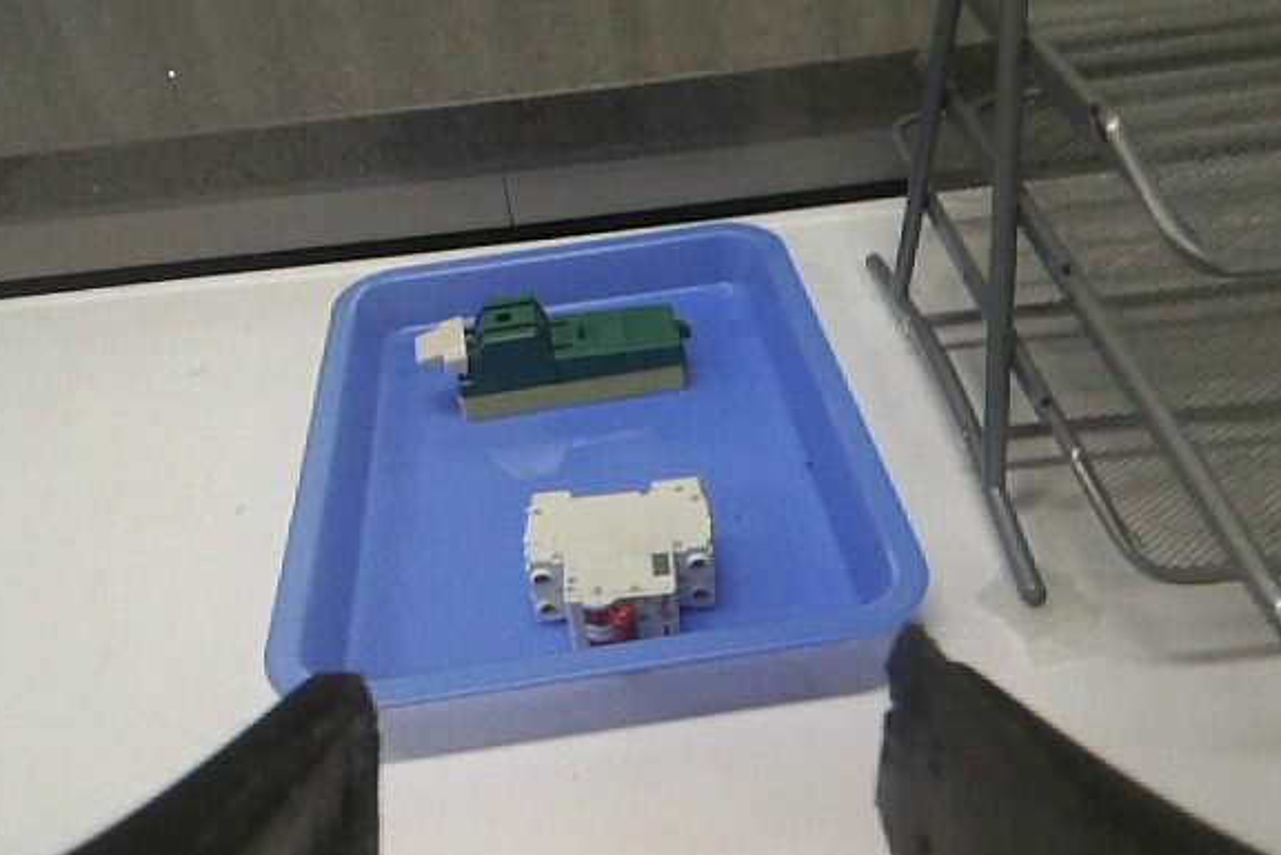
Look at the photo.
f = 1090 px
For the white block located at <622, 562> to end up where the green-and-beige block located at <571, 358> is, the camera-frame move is 26 millimeters to the left, 94 millimeters up and 118 millimeters forward.
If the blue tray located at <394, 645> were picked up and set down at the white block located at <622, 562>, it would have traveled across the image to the right.
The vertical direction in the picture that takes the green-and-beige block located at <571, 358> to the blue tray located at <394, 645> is down.
